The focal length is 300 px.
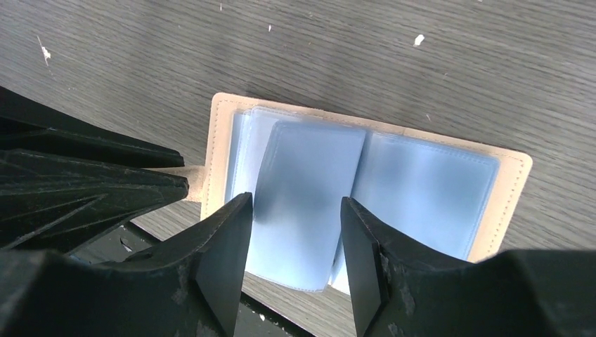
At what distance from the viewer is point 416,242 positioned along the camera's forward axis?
9.0 cm

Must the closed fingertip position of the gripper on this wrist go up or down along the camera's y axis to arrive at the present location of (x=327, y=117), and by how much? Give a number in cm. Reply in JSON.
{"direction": "up", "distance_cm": 4.6}

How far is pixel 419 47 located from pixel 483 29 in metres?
0.028

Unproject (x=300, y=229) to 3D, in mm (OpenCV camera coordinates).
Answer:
(0, 31, 157)

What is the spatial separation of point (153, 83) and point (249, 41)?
7.9cm

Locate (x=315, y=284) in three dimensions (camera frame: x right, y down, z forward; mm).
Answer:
(9, 62, 163)

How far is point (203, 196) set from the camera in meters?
0.195

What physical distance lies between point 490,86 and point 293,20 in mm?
105

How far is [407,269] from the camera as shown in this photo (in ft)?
0.193

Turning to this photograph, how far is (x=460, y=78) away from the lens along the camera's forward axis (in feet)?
0.471

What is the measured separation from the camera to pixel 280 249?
159mm

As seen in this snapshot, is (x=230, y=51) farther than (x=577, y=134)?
Yes

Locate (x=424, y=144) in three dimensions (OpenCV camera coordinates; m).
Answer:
(0.061, -0.012, 0.148)

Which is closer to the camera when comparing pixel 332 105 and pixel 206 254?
pixel 206 254

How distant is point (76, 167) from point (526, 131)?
192 millimetres

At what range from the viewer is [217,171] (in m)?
0.187

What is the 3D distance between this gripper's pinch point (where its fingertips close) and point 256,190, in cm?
2.2

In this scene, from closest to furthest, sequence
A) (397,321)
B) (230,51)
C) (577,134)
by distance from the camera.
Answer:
(397,321) → (577,134) → (230,51)

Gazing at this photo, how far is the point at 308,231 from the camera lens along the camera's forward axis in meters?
0.158

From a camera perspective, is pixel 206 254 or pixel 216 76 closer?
pixel 206 254

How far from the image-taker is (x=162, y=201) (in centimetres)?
14.9

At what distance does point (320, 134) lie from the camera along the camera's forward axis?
15.0 cm

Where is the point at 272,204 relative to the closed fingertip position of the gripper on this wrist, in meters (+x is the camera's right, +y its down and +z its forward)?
(-0.011, 0.001, 0.006)

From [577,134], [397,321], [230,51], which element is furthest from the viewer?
[230,51]

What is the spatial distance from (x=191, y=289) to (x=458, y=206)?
0.128 metres

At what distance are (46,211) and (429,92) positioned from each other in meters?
0.177

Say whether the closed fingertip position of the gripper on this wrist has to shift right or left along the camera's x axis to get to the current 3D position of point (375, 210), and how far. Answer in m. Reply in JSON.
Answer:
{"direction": "right", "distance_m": 0.043}
